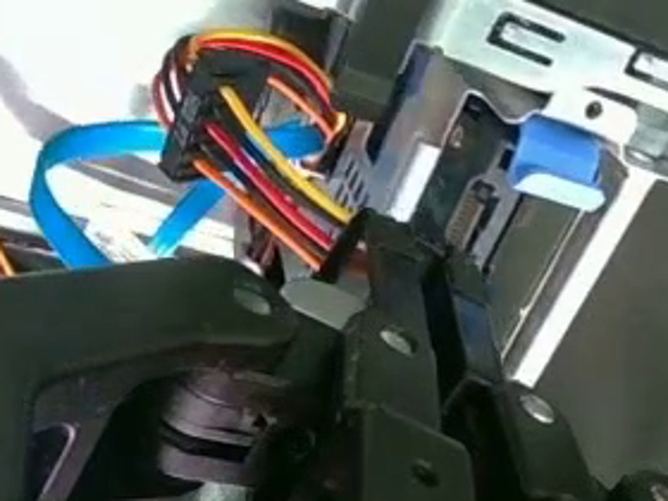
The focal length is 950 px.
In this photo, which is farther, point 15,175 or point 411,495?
point 15,175

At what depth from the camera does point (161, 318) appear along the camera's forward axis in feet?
0.33

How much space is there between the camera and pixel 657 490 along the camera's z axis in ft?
0.38

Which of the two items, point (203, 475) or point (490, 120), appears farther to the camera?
point (490, 120)

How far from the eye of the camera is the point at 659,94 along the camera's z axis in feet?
0.52

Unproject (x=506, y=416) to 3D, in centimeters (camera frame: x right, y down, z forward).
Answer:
(2.2, 2.1, 12.0)

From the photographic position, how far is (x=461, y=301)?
0.471 feet

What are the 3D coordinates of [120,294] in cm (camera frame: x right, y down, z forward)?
(-2.2, 0.5, 10.0)

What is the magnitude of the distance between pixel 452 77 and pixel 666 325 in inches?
4.14

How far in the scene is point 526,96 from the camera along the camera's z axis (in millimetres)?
170

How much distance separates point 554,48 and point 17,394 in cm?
10.3

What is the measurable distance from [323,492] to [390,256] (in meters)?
0.06

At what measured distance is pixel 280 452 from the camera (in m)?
0.11

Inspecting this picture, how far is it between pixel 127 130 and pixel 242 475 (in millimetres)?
108

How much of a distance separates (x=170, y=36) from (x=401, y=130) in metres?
0.14

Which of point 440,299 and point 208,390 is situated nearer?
point 208,390

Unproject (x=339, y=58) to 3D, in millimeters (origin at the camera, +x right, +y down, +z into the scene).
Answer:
(1, -30, 151)

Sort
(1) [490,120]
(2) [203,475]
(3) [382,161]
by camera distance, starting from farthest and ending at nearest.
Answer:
1. (3) [382,161]
2. (1) [490,120]
3. (2) [203,475]

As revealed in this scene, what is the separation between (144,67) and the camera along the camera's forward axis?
0.31 metres

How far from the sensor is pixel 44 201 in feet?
0.56

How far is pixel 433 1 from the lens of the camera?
0.475 feet

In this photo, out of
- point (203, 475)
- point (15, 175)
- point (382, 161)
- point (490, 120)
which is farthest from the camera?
point (15, 175)
